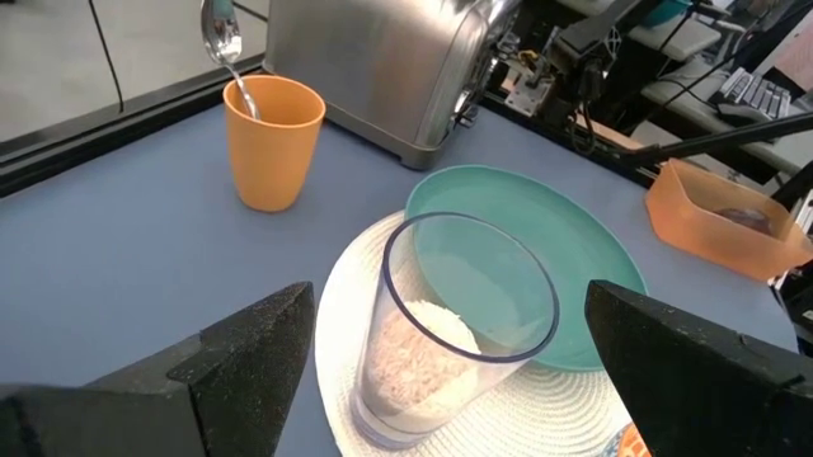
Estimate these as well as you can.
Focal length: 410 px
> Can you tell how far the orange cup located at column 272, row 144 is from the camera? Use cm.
about 32.5 cm
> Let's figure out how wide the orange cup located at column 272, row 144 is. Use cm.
about 7.4 cm
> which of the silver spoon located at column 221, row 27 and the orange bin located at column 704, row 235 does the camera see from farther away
the orange bin
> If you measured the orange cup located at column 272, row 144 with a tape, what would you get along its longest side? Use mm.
about 118 mm
